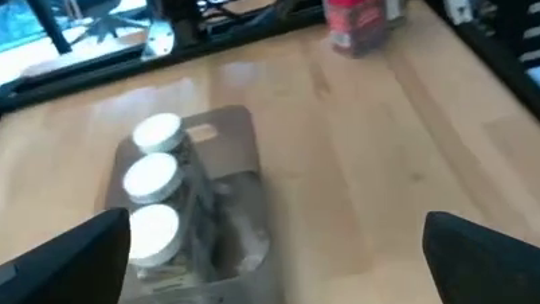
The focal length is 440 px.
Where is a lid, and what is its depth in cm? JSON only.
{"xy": [152, 179], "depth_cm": 33.4}
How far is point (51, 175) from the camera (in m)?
0.58
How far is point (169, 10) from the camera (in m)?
0.66
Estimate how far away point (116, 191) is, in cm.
40.0
